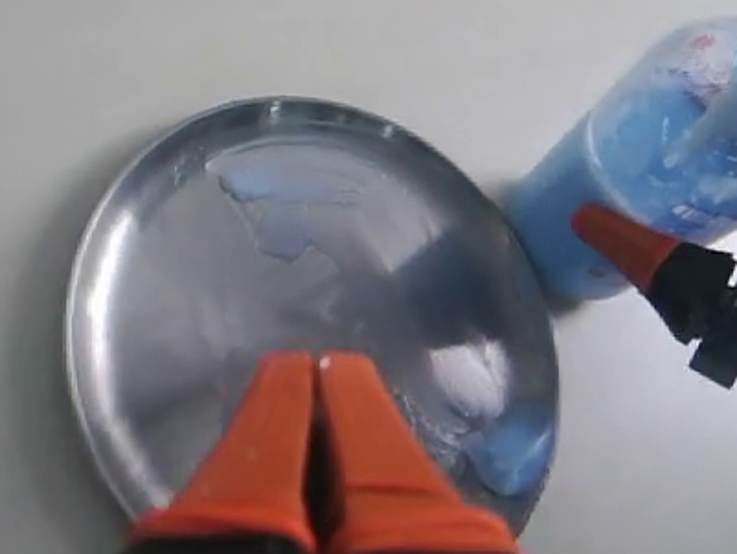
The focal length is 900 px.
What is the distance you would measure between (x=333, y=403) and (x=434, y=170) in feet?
1.331

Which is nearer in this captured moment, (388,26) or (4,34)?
(4,34)

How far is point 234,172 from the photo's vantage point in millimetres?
458

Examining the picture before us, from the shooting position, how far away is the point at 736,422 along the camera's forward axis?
54.8 cm

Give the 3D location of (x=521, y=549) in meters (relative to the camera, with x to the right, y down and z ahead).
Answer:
(0.073, 0.131, 0.465)

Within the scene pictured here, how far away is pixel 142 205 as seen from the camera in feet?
1.428

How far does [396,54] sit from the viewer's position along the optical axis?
540 millimetres

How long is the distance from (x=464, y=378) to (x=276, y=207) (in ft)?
0.424

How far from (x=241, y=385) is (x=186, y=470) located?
0.045 meters

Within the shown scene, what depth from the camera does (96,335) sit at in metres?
0.402

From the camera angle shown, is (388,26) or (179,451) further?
(388,26)

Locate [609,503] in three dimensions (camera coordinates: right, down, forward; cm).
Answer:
(12.3, 11.5, 49.4)

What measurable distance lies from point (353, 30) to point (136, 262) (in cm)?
20.7

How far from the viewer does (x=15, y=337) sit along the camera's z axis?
39.8 centimetres

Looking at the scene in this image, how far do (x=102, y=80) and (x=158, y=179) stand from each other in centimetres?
6.5

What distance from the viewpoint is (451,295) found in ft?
1.597

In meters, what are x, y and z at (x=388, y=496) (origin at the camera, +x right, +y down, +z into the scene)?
(0.002, 0.020, 0.085)

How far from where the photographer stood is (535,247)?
516 millimetres

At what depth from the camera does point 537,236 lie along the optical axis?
512 mm

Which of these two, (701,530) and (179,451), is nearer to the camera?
(179,451)

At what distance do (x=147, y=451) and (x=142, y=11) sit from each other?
0.236 m
